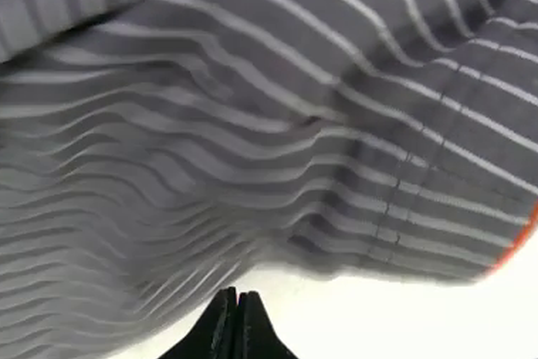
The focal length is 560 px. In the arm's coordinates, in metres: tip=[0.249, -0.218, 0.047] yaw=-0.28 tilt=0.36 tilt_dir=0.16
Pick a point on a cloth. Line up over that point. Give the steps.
Cloth: pixel (95, 102)
Spot straight below the gripper: (226, 259)
Offset right in the image ≈ -0.026 m
Offset up in the image ≈ 0.054 m
Image right, in the arm's axes = (cos(yaw), sin(yaw)) = (cos(-0.28), sin(-0.28)) = (0.961, -0.276)
Image up, in the arm's axes = (-sin(yaw), cos(yaw)) = (0.276, 0.961)
Move = offset right · image right + offset up · image up = -0.026 · (0.961, -0.276) + 0.054 · (0.276, 0.961) = (-0.010, 0.059) m
New position = tip + move = (0.249, -0.218) + (-0.010, 0.059) = (0.239, -0.159) m
Distance to move = √((-0.010)² + 0.059²) = 0.060 m
Already lined up (within 0.02 m)? 0.060 ≥ 0.02, so no
